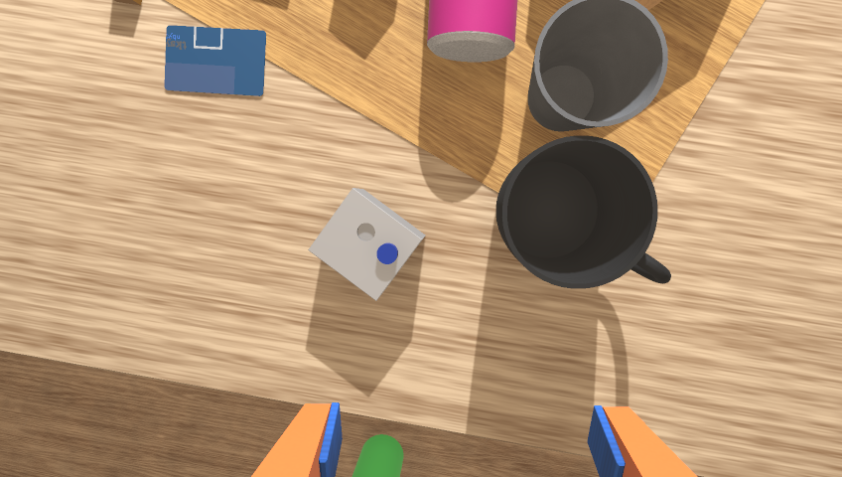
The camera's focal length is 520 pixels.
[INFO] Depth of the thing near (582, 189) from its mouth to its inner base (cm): 10.7 cm
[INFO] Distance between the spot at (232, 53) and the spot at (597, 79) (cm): 29.9 cm
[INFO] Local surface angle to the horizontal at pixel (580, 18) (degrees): 84 degrees
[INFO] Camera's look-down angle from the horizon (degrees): 85 degrees
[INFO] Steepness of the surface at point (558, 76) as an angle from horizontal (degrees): 0 degrees
